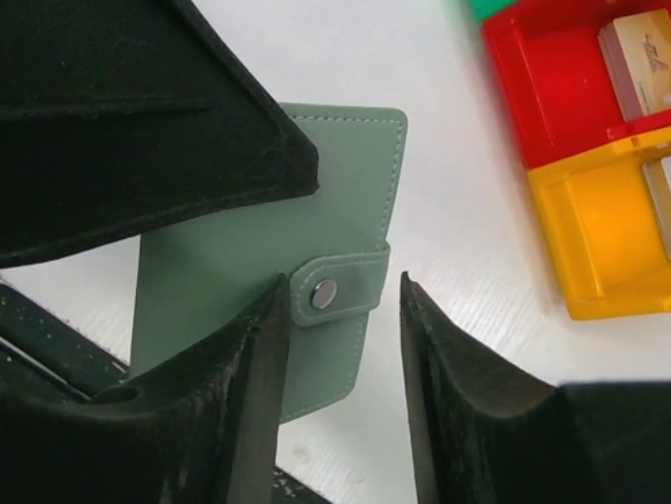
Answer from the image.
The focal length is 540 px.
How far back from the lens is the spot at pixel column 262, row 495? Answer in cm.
The camera is 11.1 cm from the spot at pixel column 262, row 495.
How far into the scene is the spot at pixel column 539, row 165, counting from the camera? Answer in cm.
Around 38.7 cm.
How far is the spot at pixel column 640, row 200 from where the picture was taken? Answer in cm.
Somewhere near 43.1 cm.
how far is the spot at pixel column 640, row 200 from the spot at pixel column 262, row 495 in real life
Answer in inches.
Close to 16.9 in.
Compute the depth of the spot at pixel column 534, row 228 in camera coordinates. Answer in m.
0.423 m or so.
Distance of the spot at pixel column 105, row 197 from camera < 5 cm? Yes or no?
No
